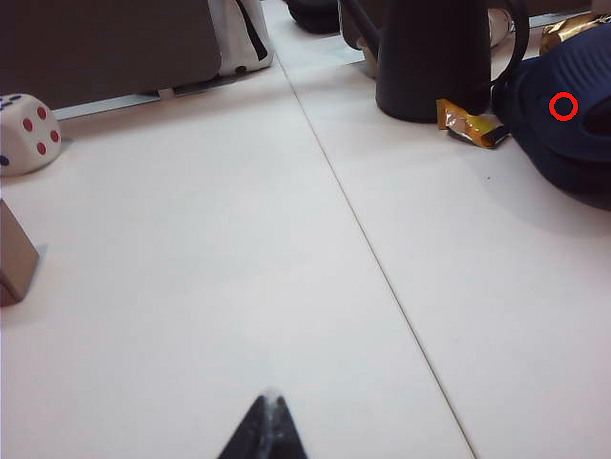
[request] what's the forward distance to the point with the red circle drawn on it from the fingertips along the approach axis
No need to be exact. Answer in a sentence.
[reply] The point with the red circle drawn on it lies ahead of the gripper tips, along the gripper axis, by 30 cm.
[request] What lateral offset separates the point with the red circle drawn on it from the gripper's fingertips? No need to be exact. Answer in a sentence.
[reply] The left-right offset of the point with the red circle drawn on it with respect to the end effector is 21 cm to the right.
